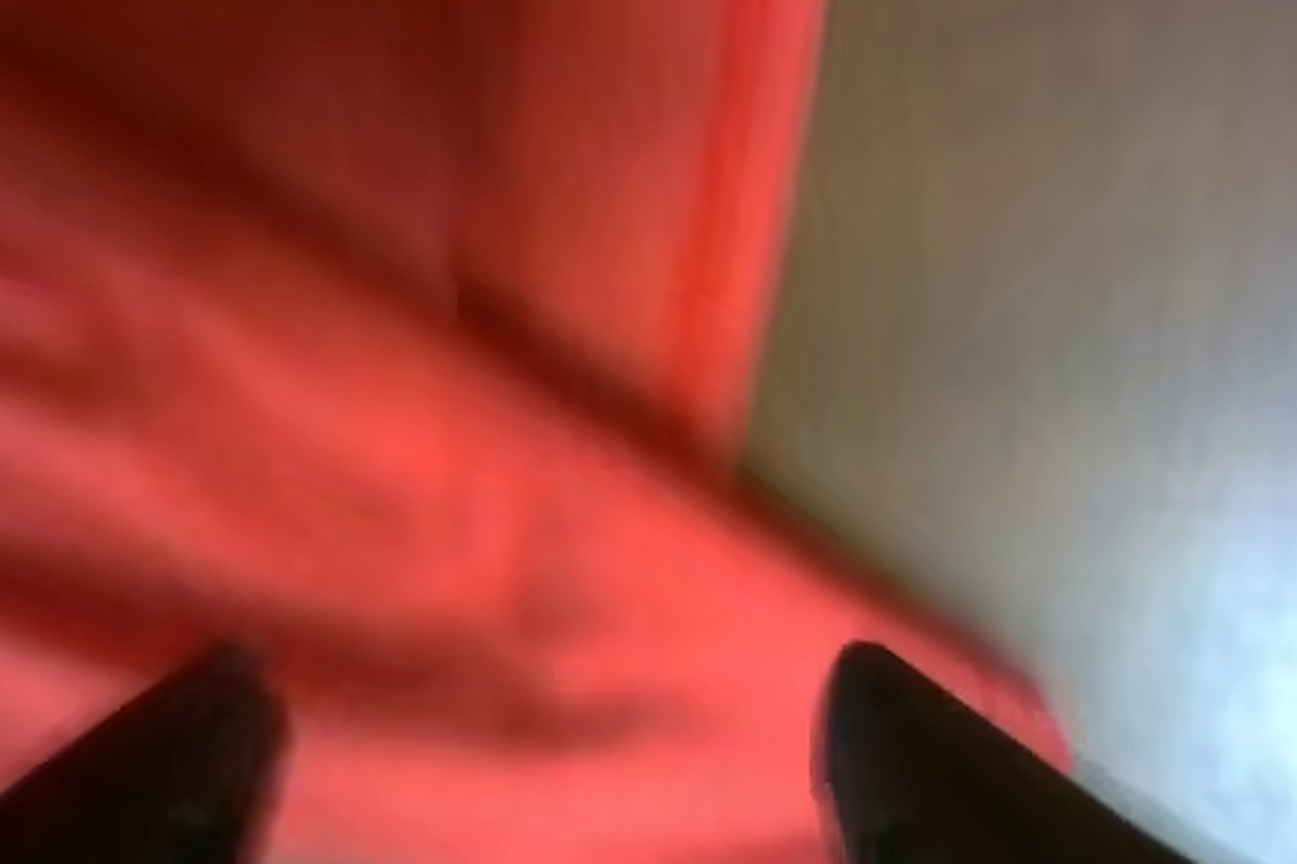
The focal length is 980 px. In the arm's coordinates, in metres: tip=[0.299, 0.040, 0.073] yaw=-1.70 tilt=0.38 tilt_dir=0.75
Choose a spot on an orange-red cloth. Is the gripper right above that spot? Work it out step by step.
Orange-red cloth: at (82, 173)
Going straight down, the gripper lands at: (686, 537)
Offset right in the picture ≈ -0.117 m
Offset up in the picture ≈ 0.064 m
Picture right, in the arm's axes = (cos(yaw), sin(yaw)) = (cos(-1.70), sin(-1.70)) = (-0.129, -0.992)
Picture up, in the arm's axes = (-sin(yaw), cos(yaw)) = (0.992, -0.129)
Move = offset right × picture right + offset up × picture up = -0.117 × (-0.129, -0.992) + 0.064 × (0.992, -0.129) = (0.079, 0.108) m
Goal = tip + move = (0.299, 0.040) + (0.079, 0.108) = (0.378, 0.148) m
Length of the move = √(0.079² + 0.108²) = 0.134 m
Lined up (within 0.02 m)? 0.134 ≥ 0.02, so no
